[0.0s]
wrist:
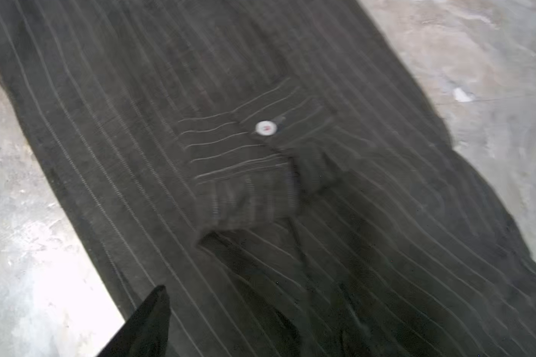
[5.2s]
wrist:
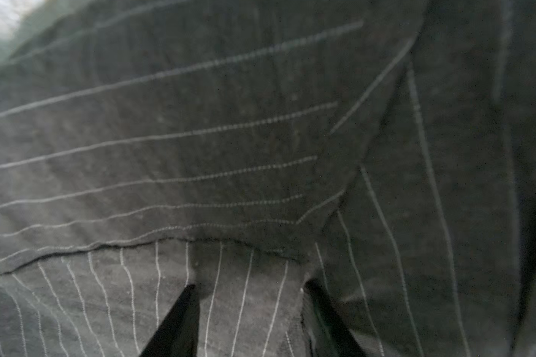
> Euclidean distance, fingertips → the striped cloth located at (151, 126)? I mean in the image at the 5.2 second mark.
Roughly 2.6 inches.
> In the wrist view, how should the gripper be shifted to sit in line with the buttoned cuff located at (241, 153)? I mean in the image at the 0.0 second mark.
I'd say 0.1 inches to the left and 0.2 inches up.
